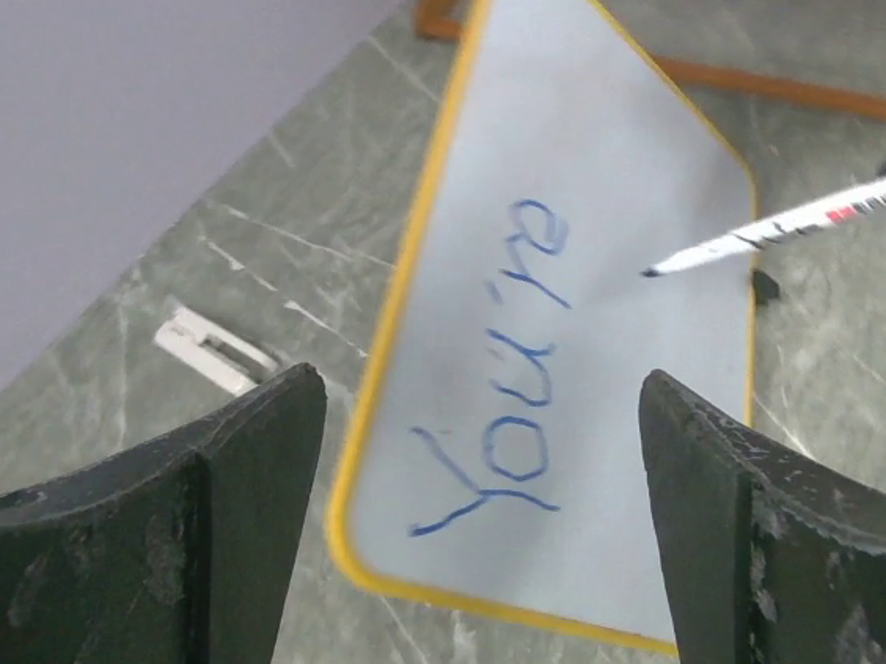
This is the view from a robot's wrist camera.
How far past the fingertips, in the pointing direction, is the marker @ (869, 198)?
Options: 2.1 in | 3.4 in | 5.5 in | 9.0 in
3.4 in
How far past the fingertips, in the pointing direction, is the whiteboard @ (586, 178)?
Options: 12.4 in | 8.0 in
8.0 in
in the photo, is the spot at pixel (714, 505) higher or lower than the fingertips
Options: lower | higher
lower
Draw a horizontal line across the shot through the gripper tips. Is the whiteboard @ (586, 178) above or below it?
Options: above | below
above
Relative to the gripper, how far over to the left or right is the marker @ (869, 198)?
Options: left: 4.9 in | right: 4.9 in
right: 4.9 in
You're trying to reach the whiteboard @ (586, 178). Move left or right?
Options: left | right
right
